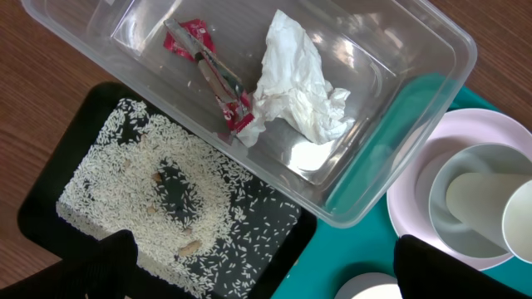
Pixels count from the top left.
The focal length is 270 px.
Question: gap between jaw tips and the pale pink plate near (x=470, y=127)?
Answer: 321 mm.

Question: Along the gripper's pointing direction, how far is the fingertip plane from the black tray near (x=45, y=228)?
Answer: 168 mm.

Question: Does the black tray appear on the right-hand side relative to the gripper? True or false?
Answer: False.

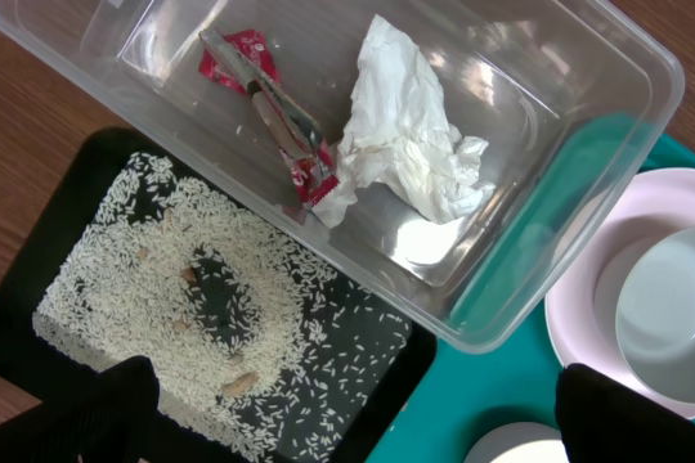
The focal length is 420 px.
Question: gap between jaw tips and the black tray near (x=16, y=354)?
Answer: 341 mm.

Question: Along the gripper's pointing direction, how far is the fingertip plane from the pale pink plate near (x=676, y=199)?
Answer: 217 mm.

Question: Does the pale pink plate appear on the right-hand side relative to the gripper? True or false?
Answer: True.

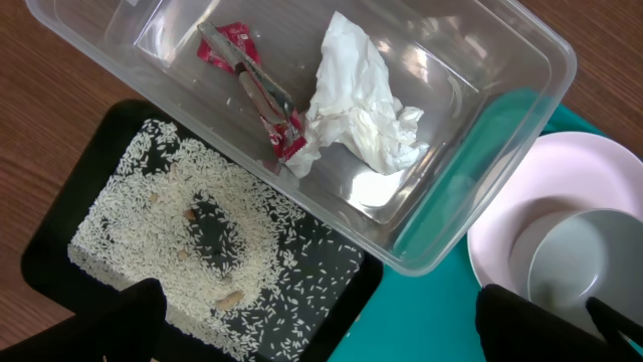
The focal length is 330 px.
Question: gap between jaw tips and the black tray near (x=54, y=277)?
Answer: 322 mm.

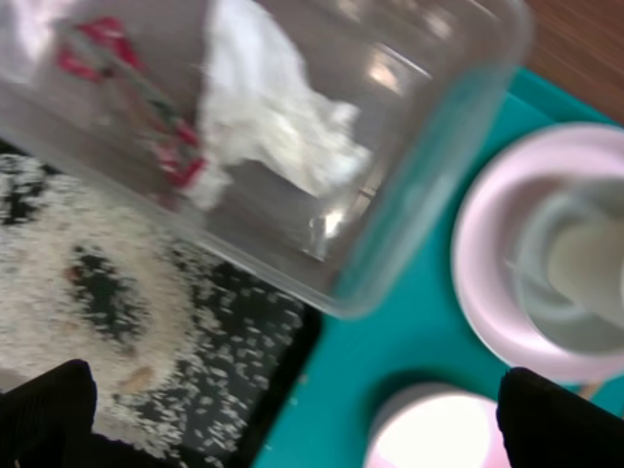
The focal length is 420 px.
Question: gap between jaw tips and the pale pink plate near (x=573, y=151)?
Answer: 314 mm.

